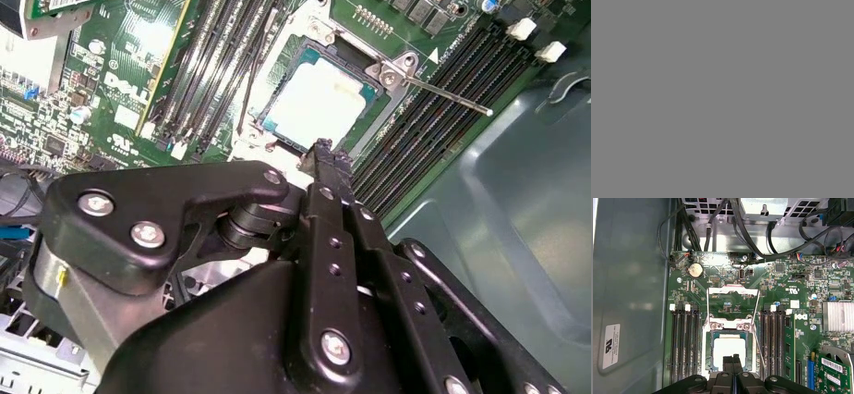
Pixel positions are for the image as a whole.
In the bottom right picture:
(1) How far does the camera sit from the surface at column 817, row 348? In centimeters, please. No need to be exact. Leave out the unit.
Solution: 23
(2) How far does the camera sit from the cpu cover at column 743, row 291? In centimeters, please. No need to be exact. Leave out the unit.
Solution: 19
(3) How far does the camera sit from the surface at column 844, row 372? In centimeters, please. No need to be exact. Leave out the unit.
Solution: 16
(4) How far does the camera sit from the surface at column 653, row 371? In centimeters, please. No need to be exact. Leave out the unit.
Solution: 20
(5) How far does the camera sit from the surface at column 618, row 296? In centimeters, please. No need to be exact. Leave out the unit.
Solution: 13
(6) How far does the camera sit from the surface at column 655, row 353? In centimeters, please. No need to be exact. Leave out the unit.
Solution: 20
